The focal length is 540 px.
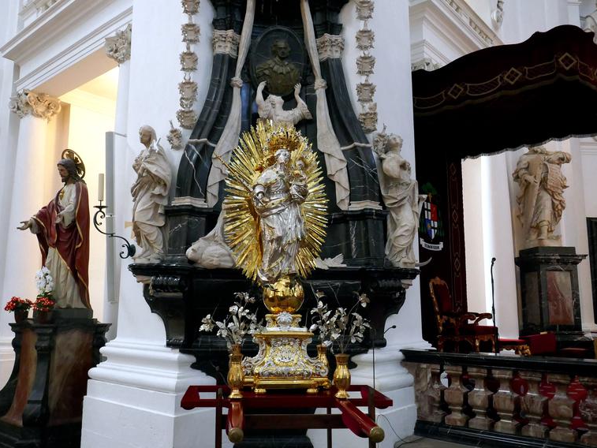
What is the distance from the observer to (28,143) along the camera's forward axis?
28.0ft

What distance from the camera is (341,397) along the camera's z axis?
3.11 metres

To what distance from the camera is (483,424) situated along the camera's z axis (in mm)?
4187

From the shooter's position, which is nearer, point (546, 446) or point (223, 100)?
point (546, 446)

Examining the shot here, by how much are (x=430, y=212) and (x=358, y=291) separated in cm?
323

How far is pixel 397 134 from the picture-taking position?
16.7 ft

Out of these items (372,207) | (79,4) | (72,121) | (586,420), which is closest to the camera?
(586,420)

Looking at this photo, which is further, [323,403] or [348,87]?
[348,87]

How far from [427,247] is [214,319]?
3.62m

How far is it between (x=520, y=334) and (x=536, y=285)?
893 millimetres

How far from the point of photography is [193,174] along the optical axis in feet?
14.9

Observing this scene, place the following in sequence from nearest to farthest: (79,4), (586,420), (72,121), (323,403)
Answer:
(323,403) < (586,420) < (79,4) < (72,121)

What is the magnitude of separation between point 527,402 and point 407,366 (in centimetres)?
112

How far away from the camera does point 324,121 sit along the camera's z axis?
4877 mm

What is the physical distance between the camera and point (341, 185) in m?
4.72

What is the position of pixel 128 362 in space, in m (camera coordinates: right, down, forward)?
(-1.46, 1.19, 4.62)

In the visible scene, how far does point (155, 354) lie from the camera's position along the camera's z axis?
4.41 meters

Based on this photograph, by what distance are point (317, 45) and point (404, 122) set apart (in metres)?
1.11

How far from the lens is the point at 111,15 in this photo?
7075 mm

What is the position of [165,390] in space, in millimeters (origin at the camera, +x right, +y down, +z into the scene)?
(-1037, 1297, 4192)

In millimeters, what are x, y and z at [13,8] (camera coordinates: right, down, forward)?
(-5111, -3873, 9594)

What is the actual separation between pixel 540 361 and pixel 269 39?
3559 mm
